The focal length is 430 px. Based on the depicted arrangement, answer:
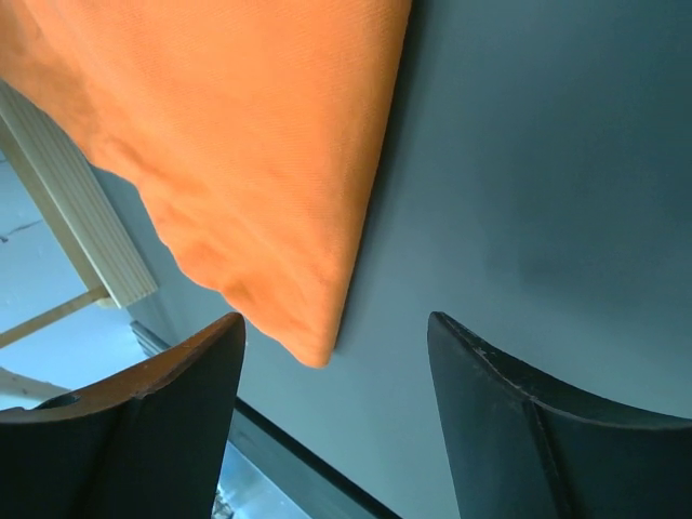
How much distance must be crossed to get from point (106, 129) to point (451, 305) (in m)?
0.266

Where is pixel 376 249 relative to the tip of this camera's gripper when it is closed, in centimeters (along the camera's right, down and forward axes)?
(1.8, -2.7, 5.1)

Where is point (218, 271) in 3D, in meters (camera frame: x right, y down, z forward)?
(-0.093, 0.007, 0.309)

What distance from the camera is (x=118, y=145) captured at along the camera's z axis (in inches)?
11.73

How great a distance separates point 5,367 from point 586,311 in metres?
0.972

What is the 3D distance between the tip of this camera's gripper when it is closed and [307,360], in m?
0.124

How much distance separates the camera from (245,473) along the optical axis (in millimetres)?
709

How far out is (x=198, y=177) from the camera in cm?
24.3

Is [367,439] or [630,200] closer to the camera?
[630,200]

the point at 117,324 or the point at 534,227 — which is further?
the point at 117,324

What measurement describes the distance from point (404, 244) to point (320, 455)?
29.7cm

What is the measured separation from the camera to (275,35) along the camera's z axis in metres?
0.141

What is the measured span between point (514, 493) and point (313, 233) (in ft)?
0.438

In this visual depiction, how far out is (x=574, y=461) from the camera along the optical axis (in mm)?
57

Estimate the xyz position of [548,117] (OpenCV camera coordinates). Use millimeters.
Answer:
(57, -41, 119)

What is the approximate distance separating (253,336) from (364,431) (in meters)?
0.133

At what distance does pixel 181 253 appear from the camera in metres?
0.332

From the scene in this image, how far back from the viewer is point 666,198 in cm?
10.8

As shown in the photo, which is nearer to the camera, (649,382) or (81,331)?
(649,382)

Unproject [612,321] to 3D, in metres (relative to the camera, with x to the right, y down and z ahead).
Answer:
(0.085, 0.019, 0.134)

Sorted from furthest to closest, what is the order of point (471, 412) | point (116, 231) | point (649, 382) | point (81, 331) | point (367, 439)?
point (81, 331) > point (116, 231) > point (367, 439) > point (649, 382) > point (471, 412)

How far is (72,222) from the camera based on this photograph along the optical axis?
0.500 meters

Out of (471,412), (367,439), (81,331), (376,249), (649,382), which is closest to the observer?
(471,412)

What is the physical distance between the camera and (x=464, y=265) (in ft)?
0.547

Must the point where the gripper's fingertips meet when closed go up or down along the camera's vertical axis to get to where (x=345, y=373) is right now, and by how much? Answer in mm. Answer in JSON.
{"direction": "down", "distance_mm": 54}

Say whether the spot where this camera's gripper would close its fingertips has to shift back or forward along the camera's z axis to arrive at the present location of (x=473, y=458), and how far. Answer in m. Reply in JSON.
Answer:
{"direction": "back", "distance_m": 0.049}

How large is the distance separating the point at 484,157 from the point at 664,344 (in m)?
0.078
